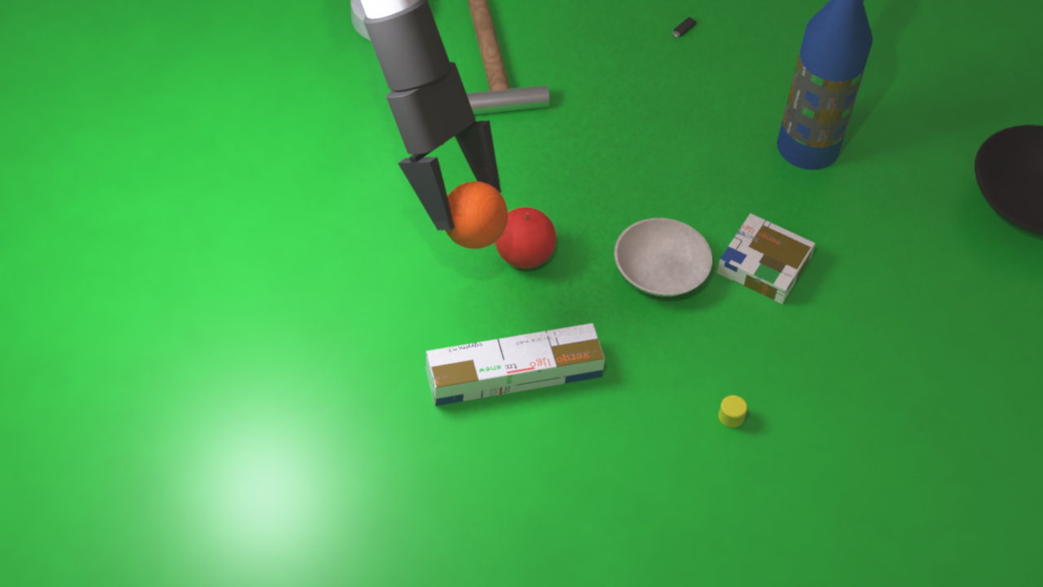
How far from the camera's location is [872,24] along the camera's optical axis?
7.255 ft

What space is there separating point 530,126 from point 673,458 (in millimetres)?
486

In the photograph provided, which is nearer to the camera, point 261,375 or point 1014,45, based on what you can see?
point 261,375

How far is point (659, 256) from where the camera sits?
1.96 meters

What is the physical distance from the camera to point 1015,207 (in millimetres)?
2029

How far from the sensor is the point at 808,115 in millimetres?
1985

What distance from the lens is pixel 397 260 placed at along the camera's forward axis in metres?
1.94

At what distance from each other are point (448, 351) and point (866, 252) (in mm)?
513

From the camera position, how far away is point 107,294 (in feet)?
6.19

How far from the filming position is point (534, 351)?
71.91 inches

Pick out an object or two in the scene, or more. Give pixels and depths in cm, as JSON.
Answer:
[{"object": "bowl", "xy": [662, 257], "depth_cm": 195.5}, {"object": "cylinder", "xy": [732, 411], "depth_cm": 181.0}]

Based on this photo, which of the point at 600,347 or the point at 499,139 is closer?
the point at 600,347

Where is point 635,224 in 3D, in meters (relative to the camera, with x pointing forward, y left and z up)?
(1.949, -0.129, 0.078)

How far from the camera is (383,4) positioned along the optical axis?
1.67m

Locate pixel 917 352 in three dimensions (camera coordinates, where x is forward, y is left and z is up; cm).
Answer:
(189.8, -43.7, -6.5)

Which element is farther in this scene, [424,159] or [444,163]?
[444,163]

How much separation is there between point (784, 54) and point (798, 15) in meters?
0.08

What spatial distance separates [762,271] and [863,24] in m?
0.29
